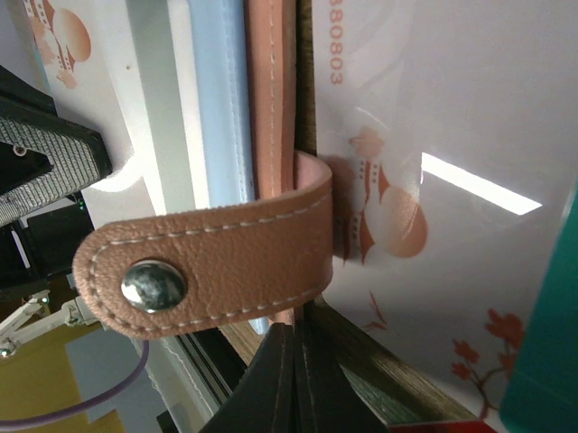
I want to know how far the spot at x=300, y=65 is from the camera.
6.3 cm
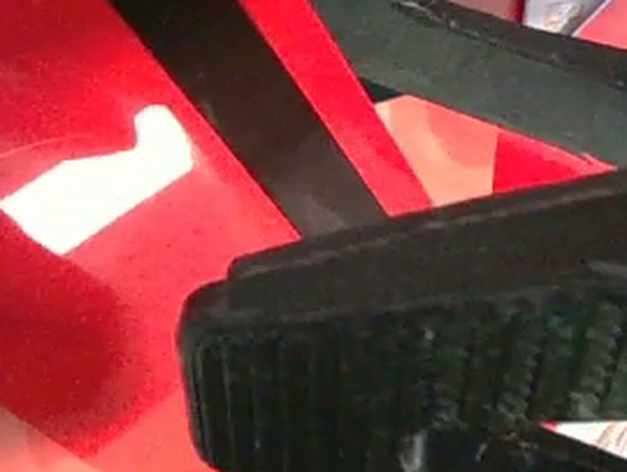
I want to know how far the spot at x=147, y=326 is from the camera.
10.3 cm
